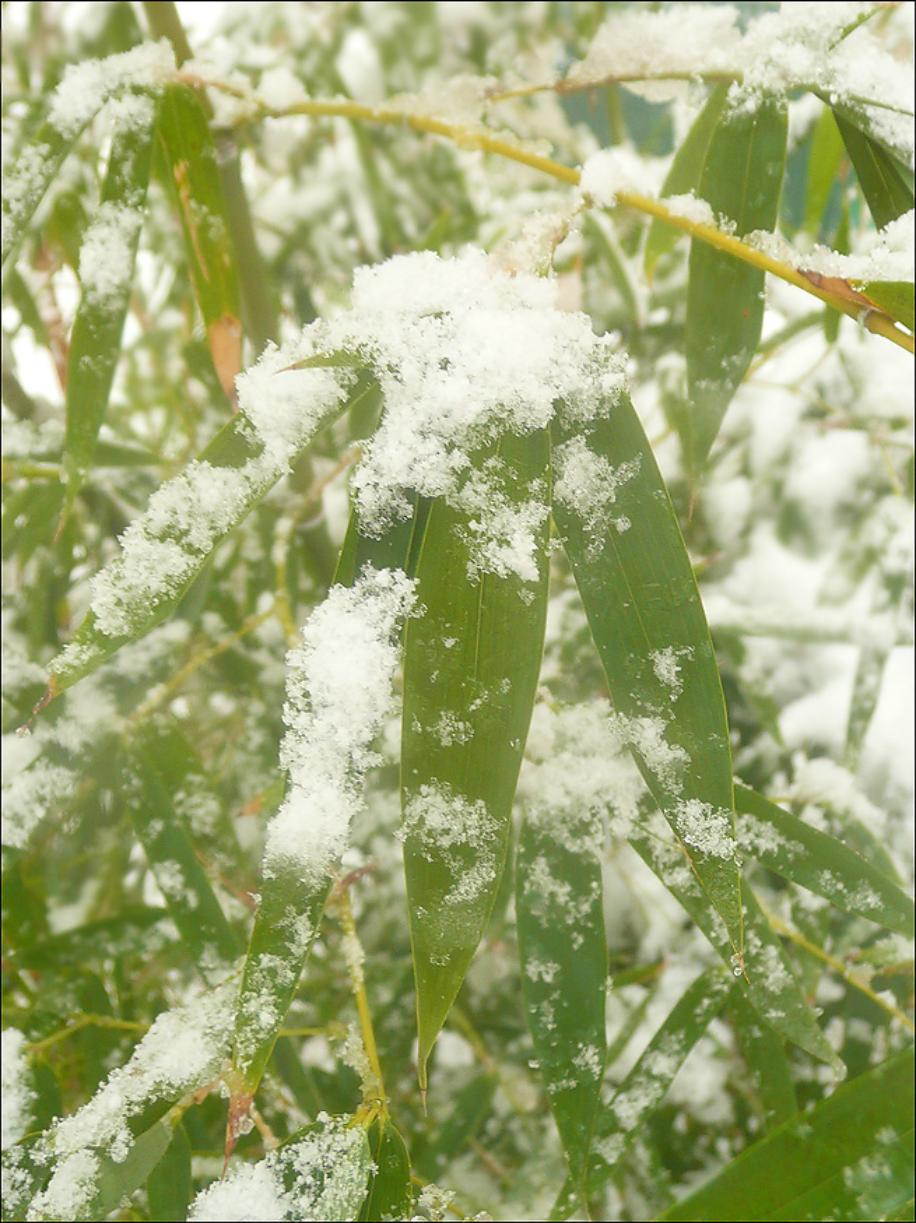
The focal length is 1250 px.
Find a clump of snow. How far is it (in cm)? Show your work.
Position in the image: (334, 716)
Edges: (298, 867), (371, 568)
Span in pixels = √((371 - 298)² + (867 - 568)²) = 308 px
True span ≈ 5.1 cm
Depth = focal length × true span / span in pixels = 1250 × 5.1 / 308 = 20.7 cm
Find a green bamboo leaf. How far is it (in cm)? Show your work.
Position in the image: (469, 721)
Edges: (424, 1085), (508, 436)
Span in pixels = √((508 - 424)² + (1085 - 436)²) = 654 px
True span ≈ 11.2 cm
Depth = focal length × true span / span in pixels = 1250 × 11.2 / 654 = 21.4 cm
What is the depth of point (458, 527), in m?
0.218
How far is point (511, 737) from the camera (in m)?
0.214
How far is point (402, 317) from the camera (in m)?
0.226
